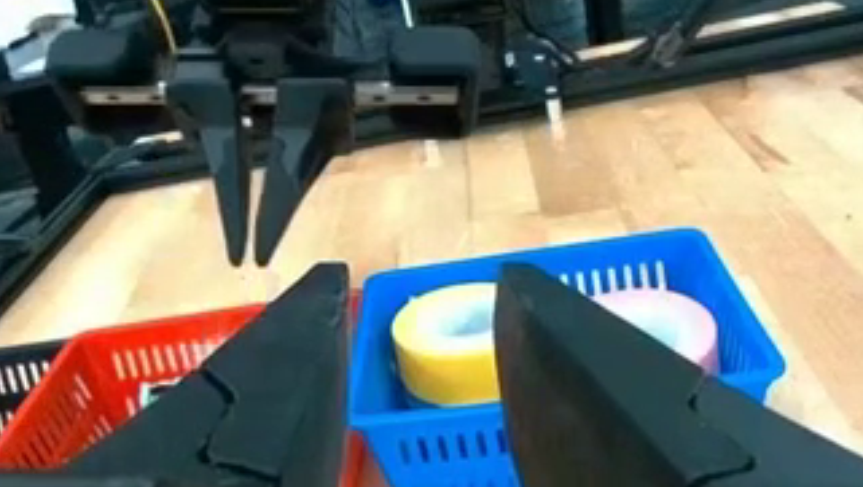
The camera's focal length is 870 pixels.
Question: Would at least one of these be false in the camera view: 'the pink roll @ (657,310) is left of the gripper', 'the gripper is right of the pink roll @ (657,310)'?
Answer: Yes.

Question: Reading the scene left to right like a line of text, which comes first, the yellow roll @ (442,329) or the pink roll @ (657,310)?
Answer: The yellow roll.

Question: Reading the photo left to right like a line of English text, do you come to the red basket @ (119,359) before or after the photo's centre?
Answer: Before.

